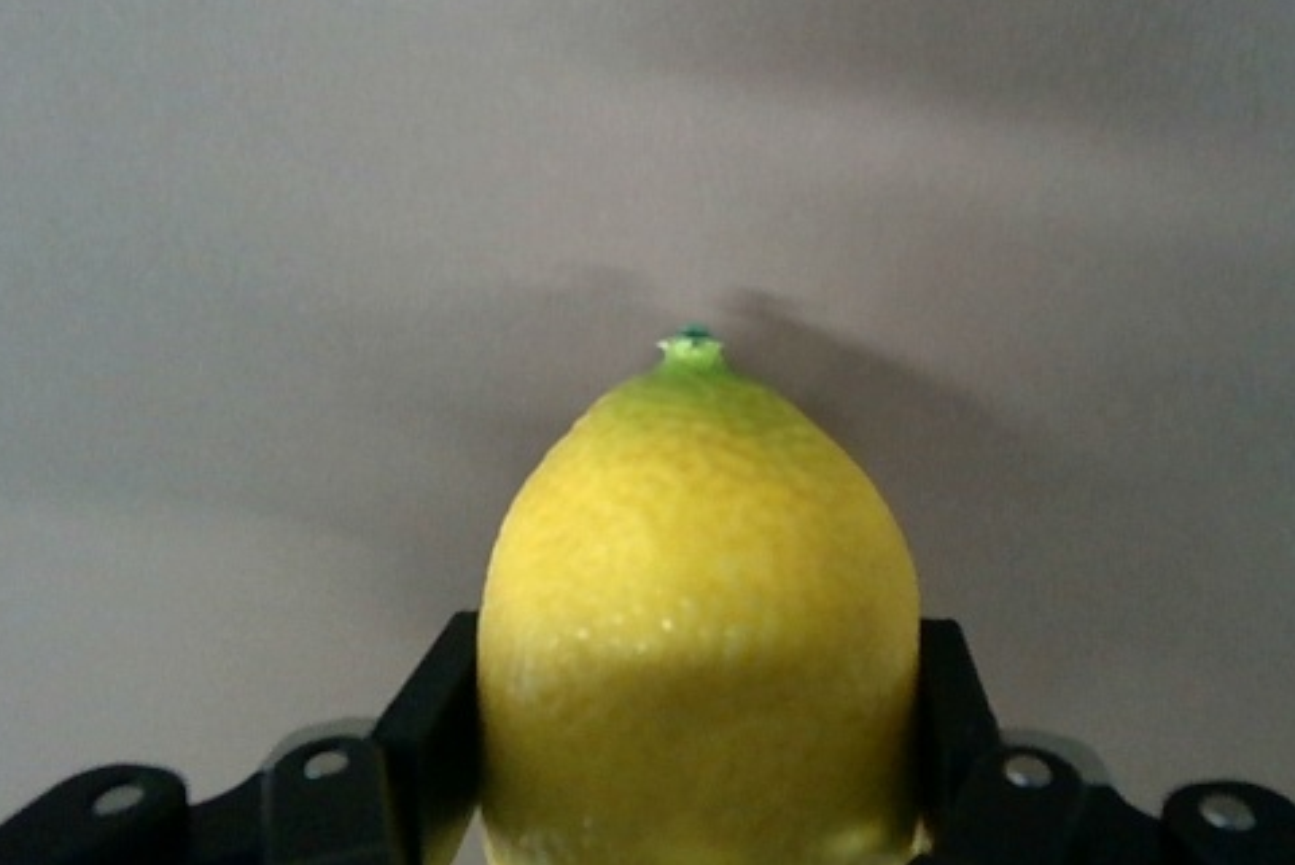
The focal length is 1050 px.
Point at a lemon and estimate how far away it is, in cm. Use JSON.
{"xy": [698, 653], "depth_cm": 11.8}
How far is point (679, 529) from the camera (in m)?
0.12
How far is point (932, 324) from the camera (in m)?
0.17
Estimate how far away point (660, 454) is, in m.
0.13
